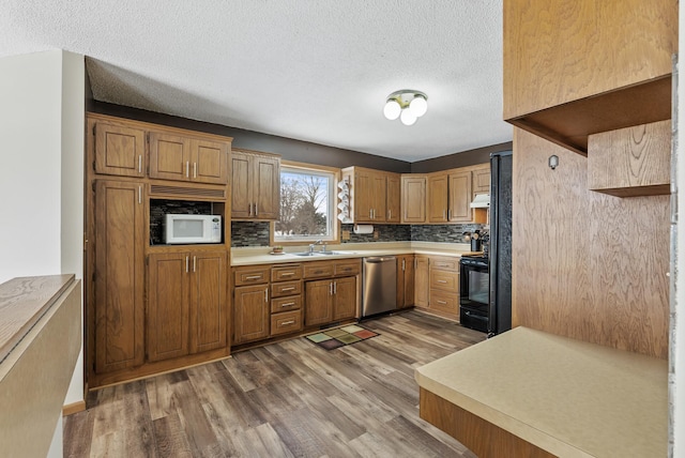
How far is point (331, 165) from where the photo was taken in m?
4.72

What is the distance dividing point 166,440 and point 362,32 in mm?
2774

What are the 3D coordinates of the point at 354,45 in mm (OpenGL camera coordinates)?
(81, 1215, -2066)

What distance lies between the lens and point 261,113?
3.33m

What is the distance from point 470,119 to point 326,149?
204cm

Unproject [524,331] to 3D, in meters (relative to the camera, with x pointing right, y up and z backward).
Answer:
(0.71, -0.40, -1.22)

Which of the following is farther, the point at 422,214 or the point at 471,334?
the point at 422,214

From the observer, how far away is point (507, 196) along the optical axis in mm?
2500

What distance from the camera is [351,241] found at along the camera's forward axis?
4.97m

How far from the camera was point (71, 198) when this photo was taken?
2.19m

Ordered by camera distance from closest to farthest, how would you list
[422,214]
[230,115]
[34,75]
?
[34,75] < [230,115] < [422,214]

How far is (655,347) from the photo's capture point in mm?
988

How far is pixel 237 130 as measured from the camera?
12.5 feet

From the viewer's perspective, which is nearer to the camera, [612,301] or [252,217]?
[612,301]

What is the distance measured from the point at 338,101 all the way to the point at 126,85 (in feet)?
5.97

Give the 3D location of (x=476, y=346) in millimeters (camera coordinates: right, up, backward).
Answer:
(451, -394, -1049)

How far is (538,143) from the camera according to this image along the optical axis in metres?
1.29

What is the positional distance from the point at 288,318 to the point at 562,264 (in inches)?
113

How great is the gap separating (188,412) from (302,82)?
264 cm

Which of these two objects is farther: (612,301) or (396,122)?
(396,122)

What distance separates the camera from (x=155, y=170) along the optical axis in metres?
2.72

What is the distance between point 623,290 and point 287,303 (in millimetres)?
2993

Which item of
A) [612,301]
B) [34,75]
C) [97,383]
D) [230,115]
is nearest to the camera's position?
[612,301]
